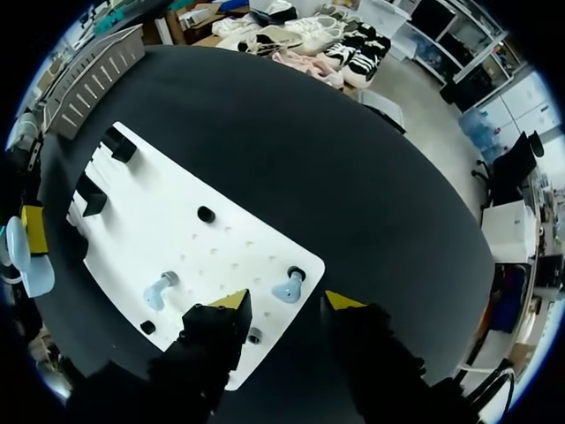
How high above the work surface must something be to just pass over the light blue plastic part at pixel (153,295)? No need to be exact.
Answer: ~0.04 m.
